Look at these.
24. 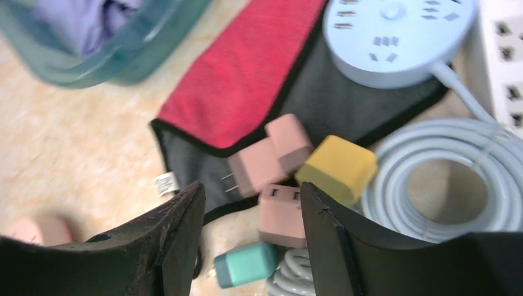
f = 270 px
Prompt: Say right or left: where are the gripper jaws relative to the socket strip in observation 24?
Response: left

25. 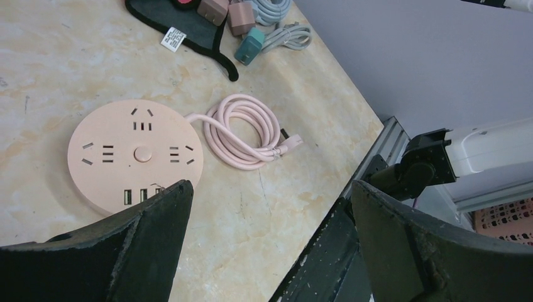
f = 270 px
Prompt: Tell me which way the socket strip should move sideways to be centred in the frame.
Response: right

